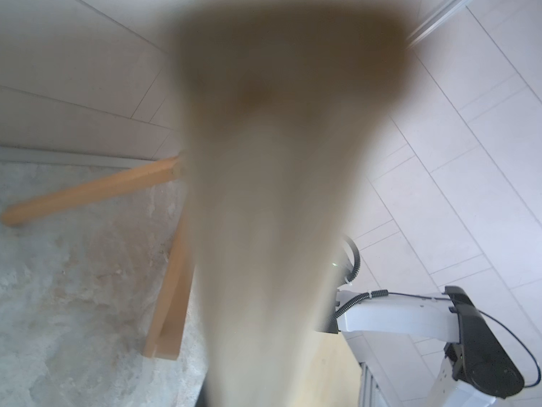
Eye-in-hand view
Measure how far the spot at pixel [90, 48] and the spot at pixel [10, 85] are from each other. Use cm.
They're about 9.8cm apart.
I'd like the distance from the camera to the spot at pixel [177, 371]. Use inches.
It's about 12.0in away.
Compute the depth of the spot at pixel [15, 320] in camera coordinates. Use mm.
I'd say 201mm.
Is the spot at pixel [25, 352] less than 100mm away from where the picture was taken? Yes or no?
no
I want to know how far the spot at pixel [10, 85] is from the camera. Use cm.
Roughly 24.3cm.
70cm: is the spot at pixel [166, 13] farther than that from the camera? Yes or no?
no
